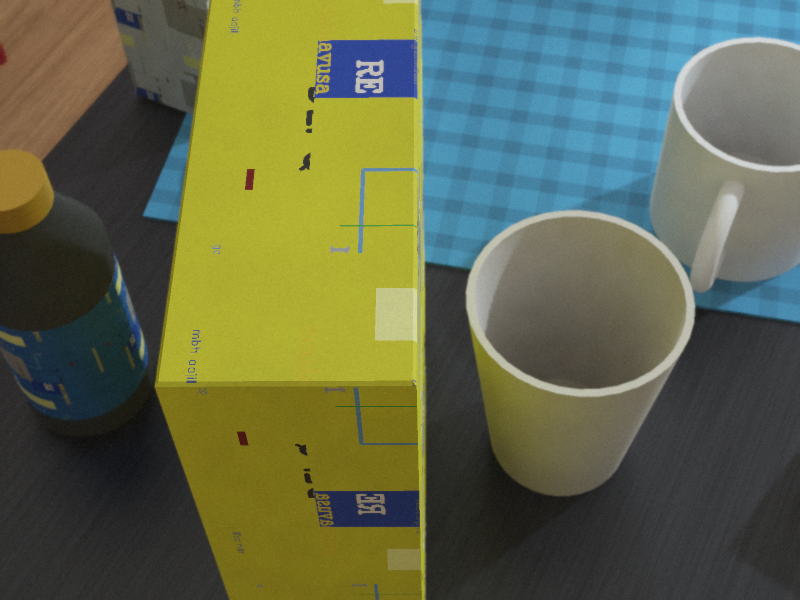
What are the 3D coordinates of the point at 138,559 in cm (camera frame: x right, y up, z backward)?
(-11.0, -10.9, -53.2)

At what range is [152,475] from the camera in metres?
0.555

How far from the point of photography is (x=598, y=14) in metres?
0.714

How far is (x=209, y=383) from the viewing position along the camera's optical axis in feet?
0.849

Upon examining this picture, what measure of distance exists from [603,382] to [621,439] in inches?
2.47

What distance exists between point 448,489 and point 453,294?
4.08 inches

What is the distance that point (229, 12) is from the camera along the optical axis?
0.322 metres

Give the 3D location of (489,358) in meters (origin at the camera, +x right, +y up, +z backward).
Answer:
(0.033, -0.022, -0.465)

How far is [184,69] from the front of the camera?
64.8cm

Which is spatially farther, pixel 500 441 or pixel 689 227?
pixel 689 227

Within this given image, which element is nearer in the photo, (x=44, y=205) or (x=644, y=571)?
(x=44, y=205)

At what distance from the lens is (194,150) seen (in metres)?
0.295

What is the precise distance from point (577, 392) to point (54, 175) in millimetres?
333

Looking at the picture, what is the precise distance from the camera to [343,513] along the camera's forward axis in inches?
12.09

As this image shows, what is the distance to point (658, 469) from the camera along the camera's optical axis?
0.551m

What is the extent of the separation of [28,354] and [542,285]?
212mm

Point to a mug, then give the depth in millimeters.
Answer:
(699, 178), 564 millimeters

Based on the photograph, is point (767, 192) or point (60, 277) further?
point (767, 192)
